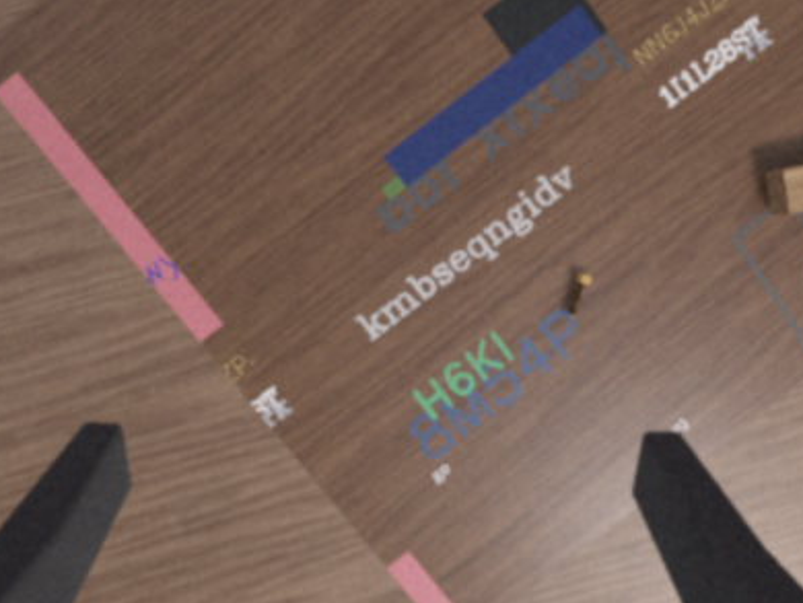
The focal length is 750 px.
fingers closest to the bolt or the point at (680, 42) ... the bolt
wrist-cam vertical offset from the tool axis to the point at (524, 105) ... 0.001 metres up
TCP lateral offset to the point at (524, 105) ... 0.059 metres right
